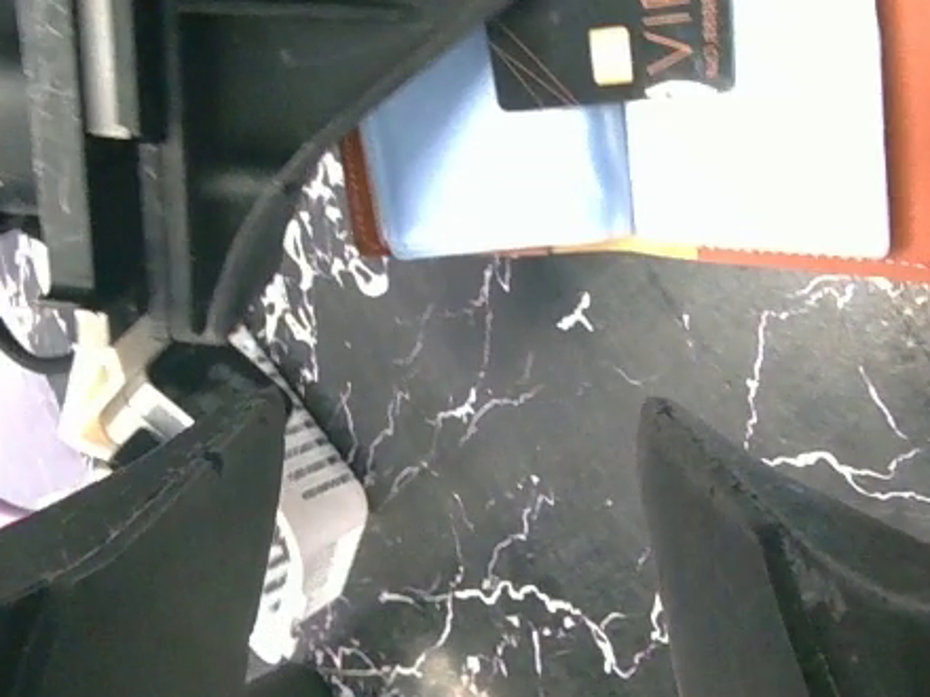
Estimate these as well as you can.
> To line up with the sleeves @ (774,129), does the gripper go right or left?
right
> moving the gripper 0.029 metres forward: do the fingertips end up short of the sleeves @ (774,129)?
yes
